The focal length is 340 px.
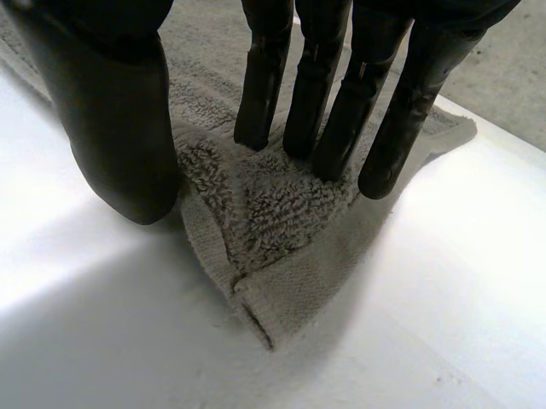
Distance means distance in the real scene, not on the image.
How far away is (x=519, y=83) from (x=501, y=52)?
0.179 ft

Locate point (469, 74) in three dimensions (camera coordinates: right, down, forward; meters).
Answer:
(0.319, -0.203, 0.531)

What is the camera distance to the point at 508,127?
0.524 meters

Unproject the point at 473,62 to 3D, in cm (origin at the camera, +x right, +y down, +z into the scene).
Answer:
(32.0, -21.9, 52.3)

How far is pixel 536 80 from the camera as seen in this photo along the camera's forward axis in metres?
0.489

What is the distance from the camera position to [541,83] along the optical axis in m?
0.487

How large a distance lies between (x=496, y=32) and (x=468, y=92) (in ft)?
0.289

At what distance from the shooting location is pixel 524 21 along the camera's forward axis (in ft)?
1.561

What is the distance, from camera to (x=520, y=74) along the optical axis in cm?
49.6

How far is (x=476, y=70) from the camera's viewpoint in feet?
1.721

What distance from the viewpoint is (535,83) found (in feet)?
1.609

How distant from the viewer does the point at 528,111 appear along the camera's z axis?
1.657 ft
